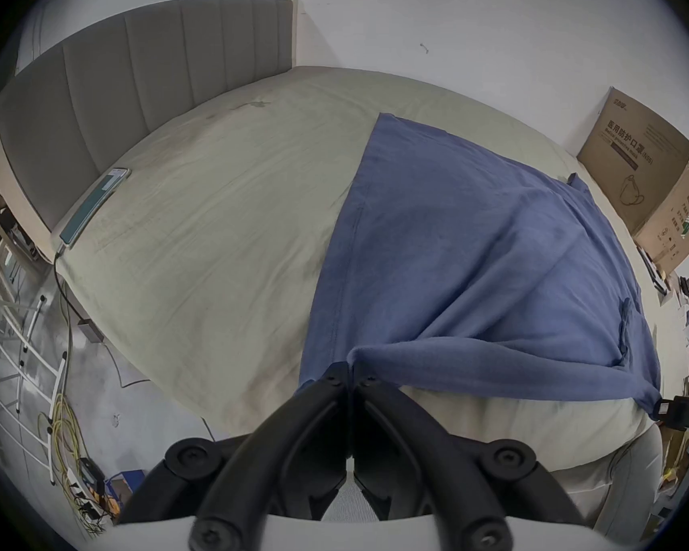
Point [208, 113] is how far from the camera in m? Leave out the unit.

0.369

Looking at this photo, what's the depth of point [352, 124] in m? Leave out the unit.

0.329

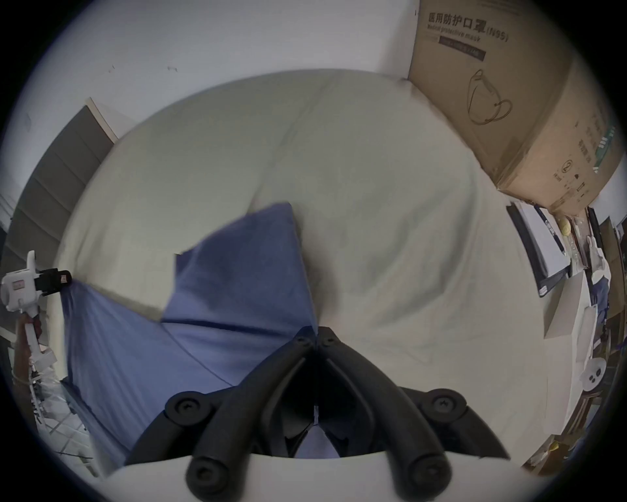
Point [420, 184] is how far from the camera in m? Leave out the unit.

0.206

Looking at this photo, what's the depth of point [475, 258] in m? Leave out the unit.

0.164

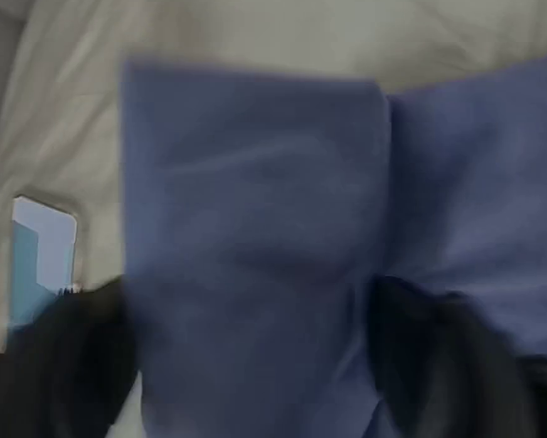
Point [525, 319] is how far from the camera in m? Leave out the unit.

0.131

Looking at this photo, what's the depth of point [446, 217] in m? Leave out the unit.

0.143

